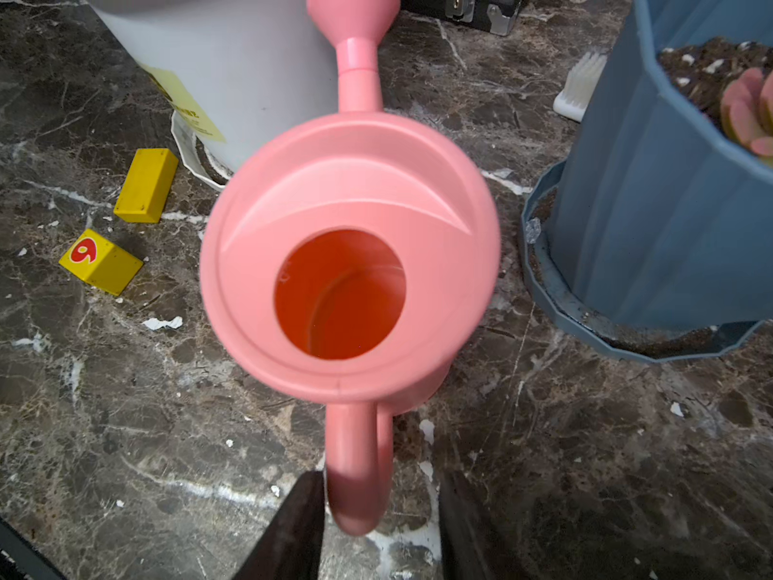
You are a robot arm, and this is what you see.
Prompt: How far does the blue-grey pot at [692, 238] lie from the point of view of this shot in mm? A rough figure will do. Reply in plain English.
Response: I'd say 108 millimeters.

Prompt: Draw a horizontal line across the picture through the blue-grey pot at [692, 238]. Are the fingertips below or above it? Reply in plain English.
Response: The fingertips appear below the blue-grey pot at [692, 238] in the picture.

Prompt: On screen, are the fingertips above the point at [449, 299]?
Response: No.

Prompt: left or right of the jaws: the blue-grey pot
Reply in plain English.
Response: I'm going with right.

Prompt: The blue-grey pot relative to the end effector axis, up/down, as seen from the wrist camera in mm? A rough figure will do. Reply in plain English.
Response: Just 56 millimeters up.

